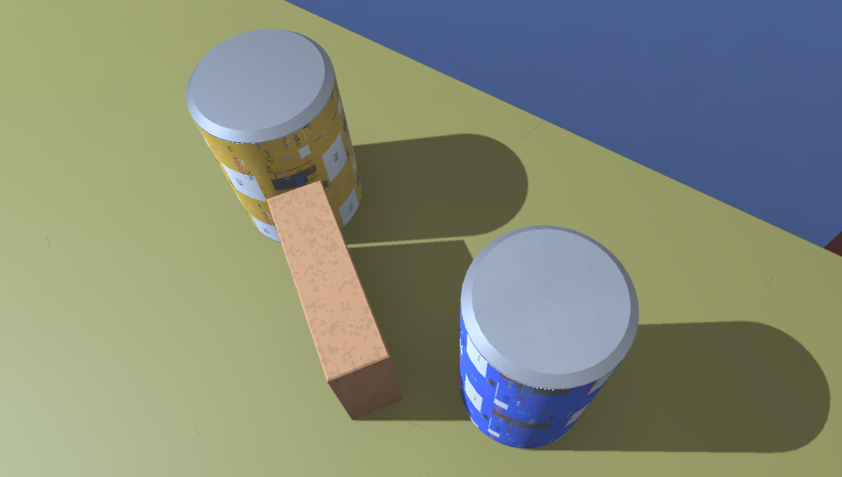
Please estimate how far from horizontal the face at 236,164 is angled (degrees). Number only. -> 90
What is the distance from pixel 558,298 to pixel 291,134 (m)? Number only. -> 0.148
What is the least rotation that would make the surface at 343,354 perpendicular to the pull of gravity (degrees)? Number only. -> 0
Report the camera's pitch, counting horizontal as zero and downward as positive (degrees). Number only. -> 61
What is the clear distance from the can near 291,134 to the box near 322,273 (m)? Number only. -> 0.008
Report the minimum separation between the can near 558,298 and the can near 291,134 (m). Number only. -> 0.109
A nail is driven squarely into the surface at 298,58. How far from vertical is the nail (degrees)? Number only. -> 0
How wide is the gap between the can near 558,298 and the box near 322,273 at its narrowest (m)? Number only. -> 0.031
